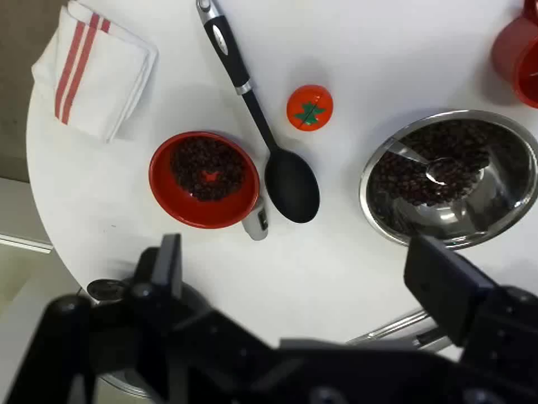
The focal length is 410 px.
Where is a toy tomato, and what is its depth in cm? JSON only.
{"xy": [310, 104], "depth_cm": 50.9}
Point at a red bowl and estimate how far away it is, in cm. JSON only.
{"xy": [205, 215], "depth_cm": 65.1}
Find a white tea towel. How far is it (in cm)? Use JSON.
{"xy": [93, 68], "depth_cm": 54.5}
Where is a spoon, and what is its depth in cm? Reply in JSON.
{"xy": [290, 180], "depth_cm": 58.4}
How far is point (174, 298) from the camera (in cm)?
11.4
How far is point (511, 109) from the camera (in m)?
0.507
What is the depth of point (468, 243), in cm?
56.0
